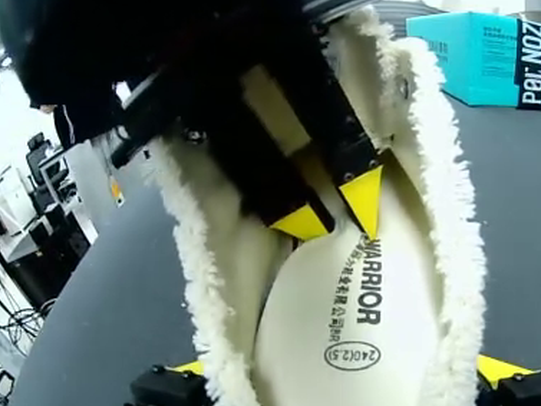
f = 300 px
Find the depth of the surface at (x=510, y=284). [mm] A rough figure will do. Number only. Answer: 108
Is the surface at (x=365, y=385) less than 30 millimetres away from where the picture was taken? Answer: No
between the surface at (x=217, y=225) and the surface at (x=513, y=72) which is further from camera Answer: surface at (x=513, y=72)
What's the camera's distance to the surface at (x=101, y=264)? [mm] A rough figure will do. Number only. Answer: 229
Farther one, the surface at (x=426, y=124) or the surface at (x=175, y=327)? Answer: surface at (x=175, y=327)
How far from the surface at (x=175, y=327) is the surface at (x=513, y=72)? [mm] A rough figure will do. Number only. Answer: 492
